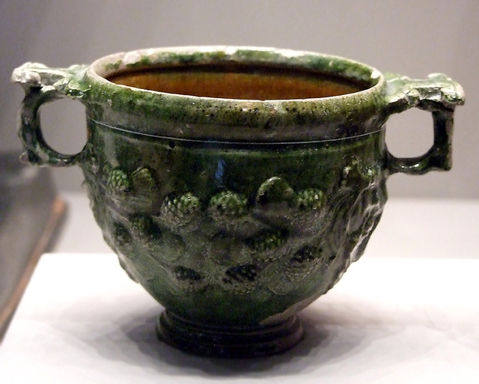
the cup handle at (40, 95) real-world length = 3 cm.
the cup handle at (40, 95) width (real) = 2 cm.
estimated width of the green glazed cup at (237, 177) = 14 cm.
